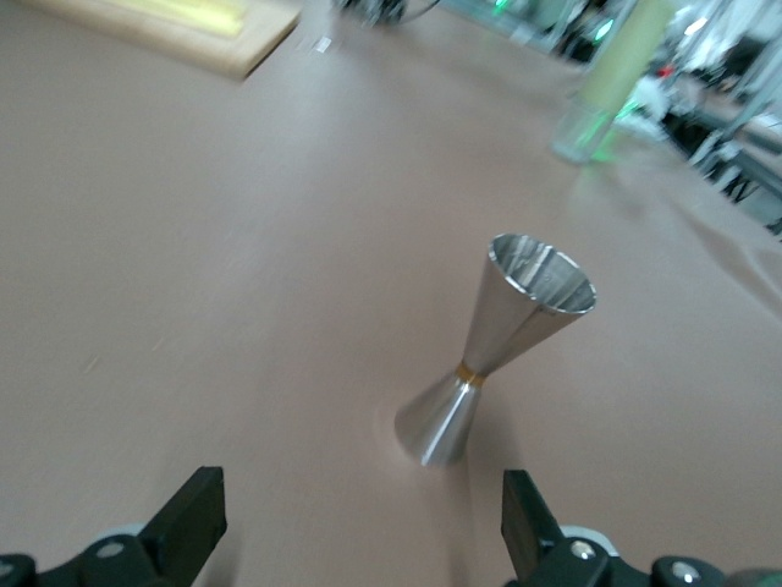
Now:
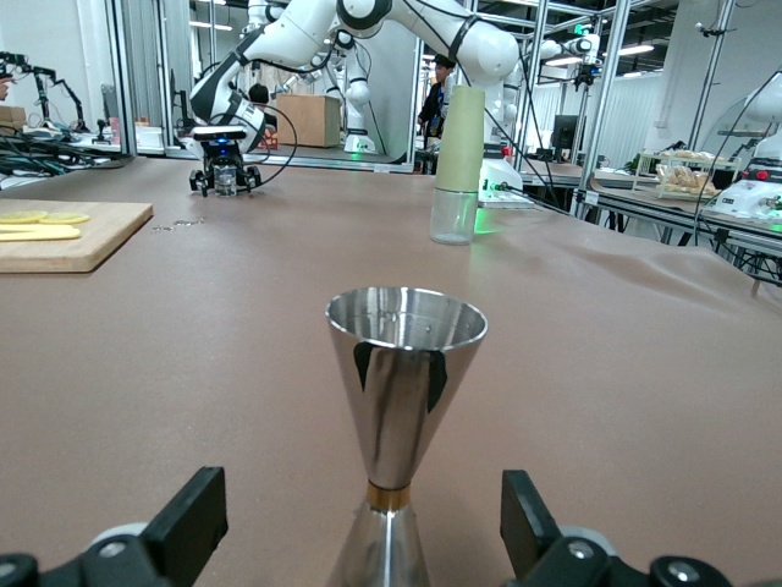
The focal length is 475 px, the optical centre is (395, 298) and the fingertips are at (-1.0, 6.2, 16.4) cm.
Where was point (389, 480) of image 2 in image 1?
[477, 367]
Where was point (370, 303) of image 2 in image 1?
[519, 247]
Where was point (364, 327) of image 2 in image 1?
[507, 261]
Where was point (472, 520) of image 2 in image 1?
[506, 419]
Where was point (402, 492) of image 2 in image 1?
[480, 378]
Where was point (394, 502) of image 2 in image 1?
[472, 381]
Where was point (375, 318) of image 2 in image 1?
[517, 258]
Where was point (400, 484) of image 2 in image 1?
[482, 373]
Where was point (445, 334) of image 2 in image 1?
[561, 294]
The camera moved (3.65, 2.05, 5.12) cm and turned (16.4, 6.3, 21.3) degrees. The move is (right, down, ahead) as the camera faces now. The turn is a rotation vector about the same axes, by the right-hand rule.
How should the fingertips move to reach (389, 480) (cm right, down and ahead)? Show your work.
Match in image 1: (477, 367)
Lens distortion: small
With the camera's turn undone = (477, 367) rotated by (-16.4, -6.3, -21.3) degrees = (476, 482)
Shift in x = 476 - 389 = 87 px
Pixels from centre = 476 - 395 = 81 px
Depth = (focal length × move right - pixels from centre × move ahead) / shift = (475 × 3.65 - 81 × 5.12) / 87 = (1733.75 - 414.72) / 87 = 1319.03 / 87 = 15.2 cm
Right of the camera = (x - centre x) × depth / focal length = (389 - 395) × 15.2 / 475 = -0.2 cm
Down from the camera = (y - centre y) × depth / focal length = (480 - 298) × 15.2 / 475 = 5.8 cm
Offset = (right, down, depth) - fingertips = (-0.2, 5.8, 15.2) - (-1.0, 6.2, 16.4) = (0.8, -0.4, -1.2) cm
Between the fingers? yes
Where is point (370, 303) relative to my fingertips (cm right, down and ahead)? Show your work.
Match in image 1: (519, 247)
Lens distortion: small
With the camera's turn undone = (519, 247) rotated by (-16.4, -6.3, -21.3) degrees = (464, 349)
Shift in x = 464 - 370 = 94 px
Pixels from centre = 464 - 395 = 69 px
Depth = (focal length × move right - pixels from centre × move ahead) / shift = (475 × 3.65 - 69 × 5.12) / 94 = (1733.75 - 353.28) / 94 = 1380.47 / 94 = 14.7 cm
Right of the camera = (x - centre x) × depth / focal length = (370 - 395) × 14.7 / 475 = -0.8 cm
Down from the camera = (y - centre y) × depth / focal length = (303 - 298) × 14.7 / 475 = 0.2 cm
Offset = (right, down, depth) - fingertips = (-0.8, 0.2, 14.7) - (-1.0, 6.2, 16.4) = (0.2, -6.0, -1.7) cm
Between the fingers? no
